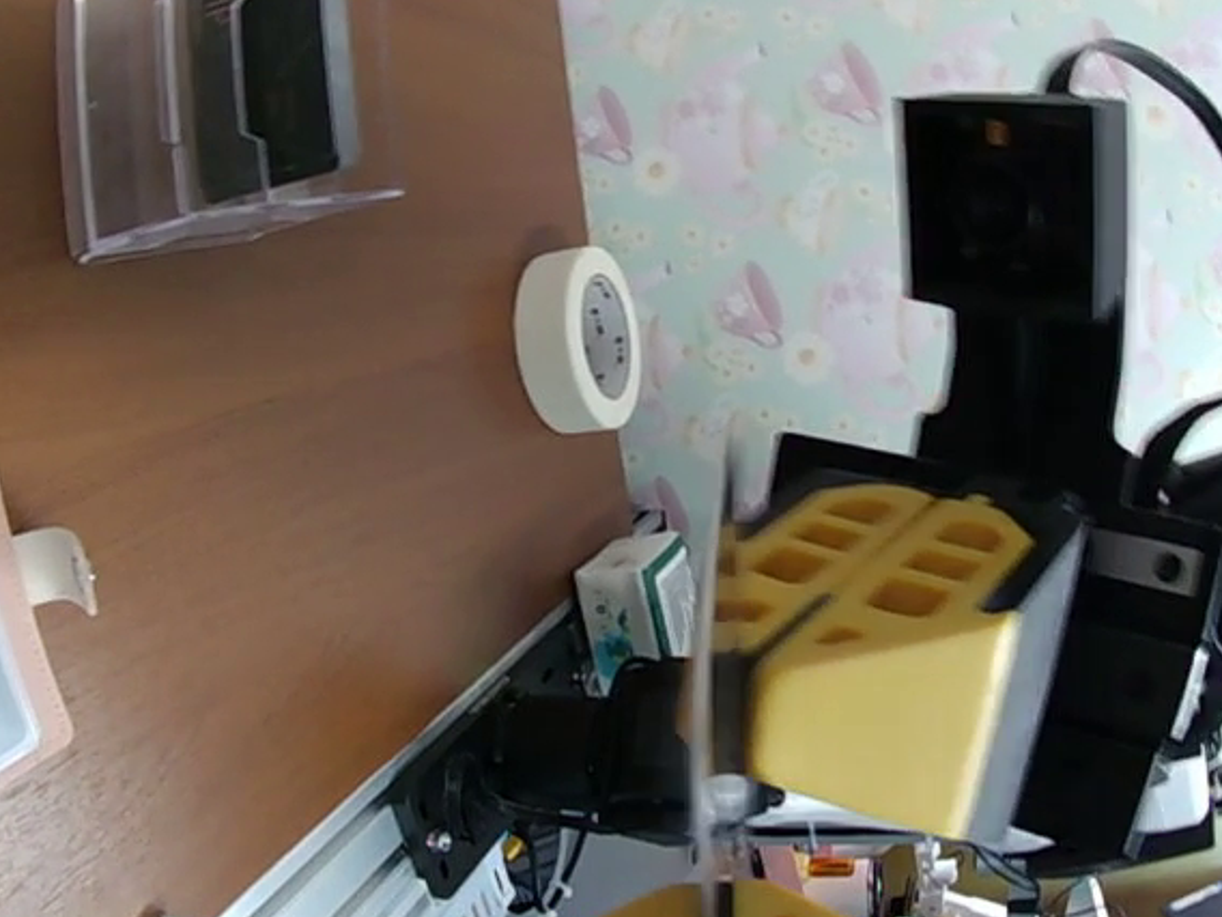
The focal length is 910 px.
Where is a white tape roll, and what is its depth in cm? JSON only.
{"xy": [575, 326], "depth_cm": 51.9}
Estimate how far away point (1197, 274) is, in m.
0.603
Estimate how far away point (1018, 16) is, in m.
0.596
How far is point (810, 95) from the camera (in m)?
0.644
